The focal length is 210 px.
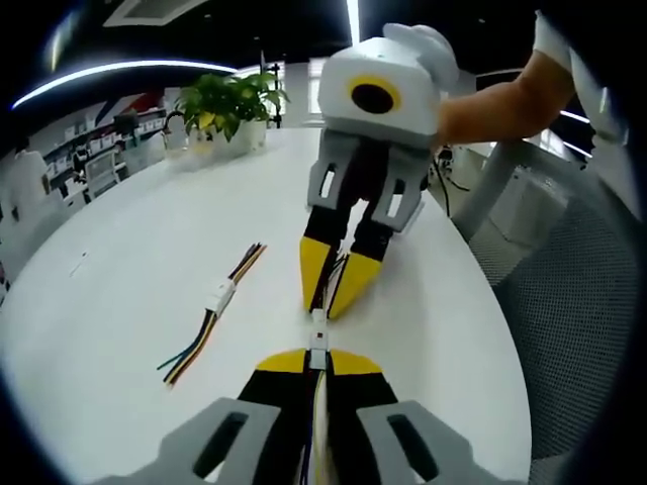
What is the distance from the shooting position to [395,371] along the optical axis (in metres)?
0.115

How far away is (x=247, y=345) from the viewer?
0.425 ft

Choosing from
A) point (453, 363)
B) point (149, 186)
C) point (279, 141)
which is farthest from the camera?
point (279, 141)

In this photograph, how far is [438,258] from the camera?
0.209 metres

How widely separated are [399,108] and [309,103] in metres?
5.489

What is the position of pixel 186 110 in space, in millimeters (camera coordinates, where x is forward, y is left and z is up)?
(486, 444, 466)

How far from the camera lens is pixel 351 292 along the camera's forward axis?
135mm

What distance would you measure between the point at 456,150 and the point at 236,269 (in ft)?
13.190

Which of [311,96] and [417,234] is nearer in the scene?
[417,234]

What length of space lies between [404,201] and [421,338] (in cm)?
9.8

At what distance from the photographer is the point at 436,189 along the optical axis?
2791 mm

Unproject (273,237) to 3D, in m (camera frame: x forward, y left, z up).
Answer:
(0.234, 0.052, 0.014)

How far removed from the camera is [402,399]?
0.098 metres

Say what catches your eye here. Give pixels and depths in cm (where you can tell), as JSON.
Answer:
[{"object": "spare joined cable", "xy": [216, 309]}, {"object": "plug", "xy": [317, 354], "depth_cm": 12.1}, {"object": "mesh chair", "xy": [576, 323]}, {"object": "socket", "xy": [318, 323], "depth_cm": 13.8}, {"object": "potted plant", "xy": [230, 107], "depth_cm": 49.8}, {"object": "worktop", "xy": [120, 303]}]

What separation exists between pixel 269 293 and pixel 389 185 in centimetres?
12.3

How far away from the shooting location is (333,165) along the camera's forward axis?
5.53 inches

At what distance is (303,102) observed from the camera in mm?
4296

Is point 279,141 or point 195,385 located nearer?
point 195,385
